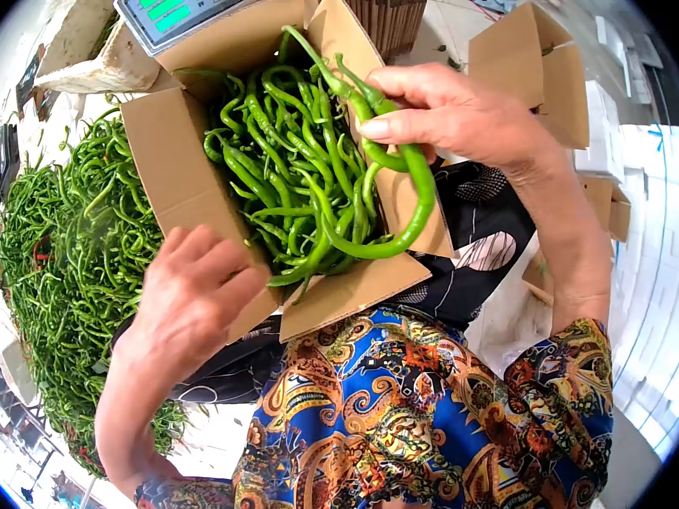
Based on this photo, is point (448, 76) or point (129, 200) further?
point (129, 200)

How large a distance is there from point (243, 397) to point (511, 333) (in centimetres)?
92.8

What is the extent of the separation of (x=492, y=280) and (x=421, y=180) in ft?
0.805

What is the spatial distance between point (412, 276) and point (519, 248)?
0.521 ft

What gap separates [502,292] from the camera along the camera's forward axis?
31.48 inches

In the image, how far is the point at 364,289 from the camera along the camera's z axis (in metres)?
0.293

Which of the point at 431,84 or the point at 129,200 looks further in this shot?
the point at 129,200

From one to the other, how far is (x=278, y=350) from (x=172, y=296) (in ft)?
0.852

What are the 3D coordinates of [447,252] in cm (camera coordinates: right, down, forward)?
(11.7, -0.3, 26.4)

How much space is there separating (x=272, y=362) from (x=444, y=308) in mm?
274

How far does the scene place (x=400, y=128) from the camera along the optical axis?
0.144m

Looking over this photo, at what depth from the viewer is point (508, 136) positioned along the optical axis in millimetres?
114

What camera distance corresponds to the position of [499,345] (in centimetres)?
81.0

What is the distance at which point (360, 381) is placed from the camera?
250mm

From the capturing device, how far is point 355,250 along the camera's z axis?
0.641 feet

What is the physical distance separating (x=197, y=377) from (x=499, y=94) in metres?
0.422

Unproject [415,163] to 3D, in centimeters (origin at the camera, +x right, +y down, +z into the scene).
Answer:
(5.4, -6.4, 17.1)

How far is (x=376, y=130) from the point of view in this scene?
0.508 ft

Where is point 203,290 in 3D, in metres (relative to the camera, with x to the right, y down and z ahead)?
(-0.085, 0.022, 0.147)

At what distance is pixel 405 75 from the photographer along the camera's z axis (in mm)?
131
